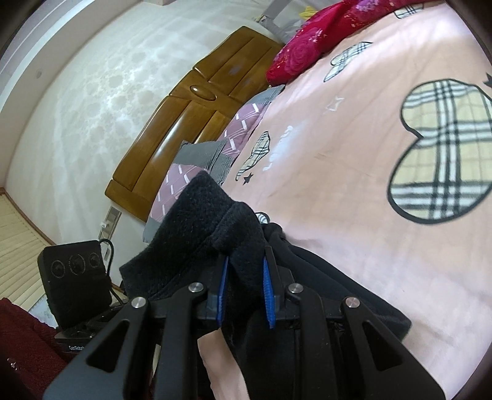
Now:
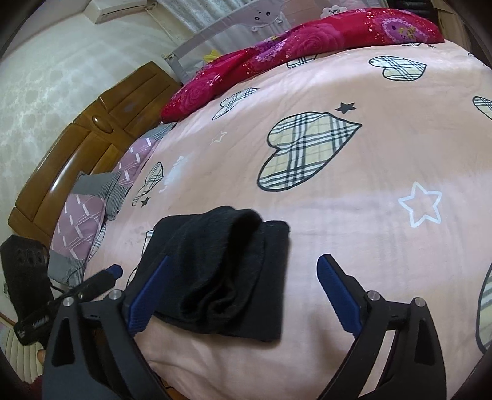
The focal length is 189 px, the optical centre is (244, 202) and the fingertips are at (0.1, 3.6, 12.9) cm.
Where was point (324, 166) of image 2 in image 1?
[488, 193]
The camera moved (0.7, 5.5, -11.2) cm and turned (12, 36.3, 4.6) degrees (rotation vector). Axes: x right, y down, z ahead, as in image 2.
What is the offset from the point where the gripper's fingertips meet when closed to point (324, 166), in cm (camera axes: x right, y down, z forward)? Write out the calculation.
Same point in image 1: (488, 193)
Lens distortion: too large to triangulate
Estimated depth ≈ 26.1 cm
Right of the camera ≈ 12.0 cm
Down from the camera ≈ -5.5 cm
From the fingertips = (right, down, depth) - fingertips = (12.0, -5.5, 26.1) - (0.1, 3.6, 12.9) = (11.9, -9.1, 13.2) cm
Is that point where the fingertips would close? no
